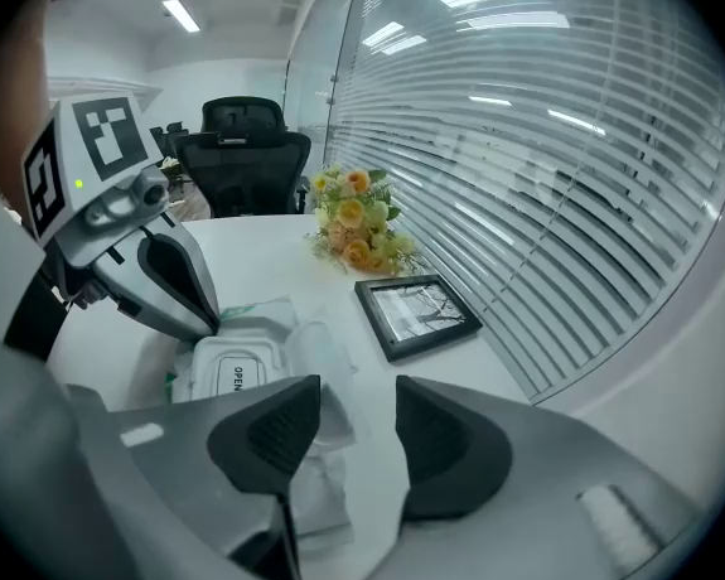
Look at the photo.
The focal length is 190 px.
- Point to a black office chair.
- 249,149
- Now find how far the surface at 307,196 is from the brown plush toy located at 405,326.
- No brown plush toy visible
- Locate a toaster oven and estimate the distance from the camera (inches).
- Not found
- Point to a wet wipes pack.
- 236,370
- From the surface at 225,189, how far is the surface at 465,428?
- 38.5 inches
